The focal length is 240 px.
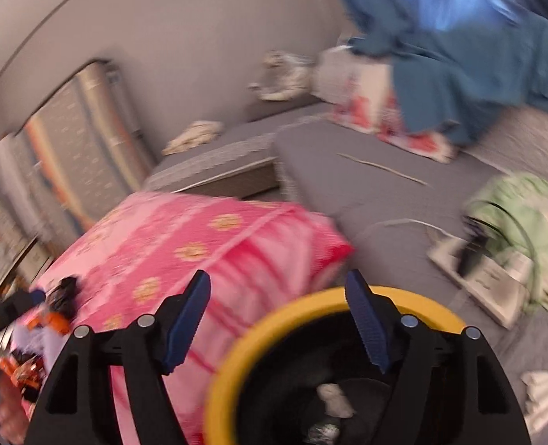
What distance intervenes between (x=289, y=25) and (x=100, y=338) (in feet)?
8.54

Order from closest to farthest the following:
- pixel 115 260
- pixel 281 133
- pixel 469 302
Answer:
pixel 469 302 → pixel 115 260 → pixel 281 133

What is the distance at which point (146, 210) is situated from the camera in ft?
1.88

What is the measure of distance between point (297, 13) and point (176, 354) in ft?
8.76

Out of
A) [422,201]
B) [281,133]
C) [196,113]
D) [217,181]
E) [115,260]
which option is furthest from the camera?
[196,113]

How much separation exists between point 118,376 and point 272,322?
0.659ft

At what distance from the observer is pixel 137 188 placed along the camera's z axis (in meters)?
1.89

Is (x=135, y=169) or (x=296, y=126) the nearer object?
(x=296, y=126)

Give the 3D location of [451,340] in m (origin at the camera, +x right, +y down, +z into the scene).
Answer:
(0.069, 0.048, 0.067)

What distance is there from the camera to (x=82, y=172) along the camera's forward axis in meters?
1.70

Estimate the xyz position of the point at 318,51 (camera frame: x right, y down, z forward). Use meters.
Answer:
(0.445, -1.708, 1.932)

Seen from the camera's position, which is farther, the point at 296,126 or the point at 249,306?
the point at 296,126

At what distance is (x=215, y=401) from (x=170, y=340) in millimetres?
180

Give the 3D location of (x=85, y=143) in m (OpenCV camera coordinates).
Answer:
(-1.721, -0.683, 1.584)

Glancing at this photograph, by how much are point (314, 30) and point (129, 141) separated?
2.08 metres

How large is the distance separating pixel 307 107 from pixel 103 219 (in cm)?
177.0

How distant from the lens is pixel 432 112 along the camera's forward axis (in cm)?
58.5

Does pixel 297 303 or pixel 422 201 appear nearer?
pixel 297 303

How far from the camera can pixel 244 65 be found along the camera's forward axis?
1.93 metres

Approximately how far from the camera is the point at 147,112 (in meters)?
2.00

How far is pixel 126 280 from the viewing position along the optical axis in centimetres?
34.0

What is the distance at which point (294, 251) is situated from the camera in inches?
14.37

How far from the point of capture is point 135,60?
1692mm
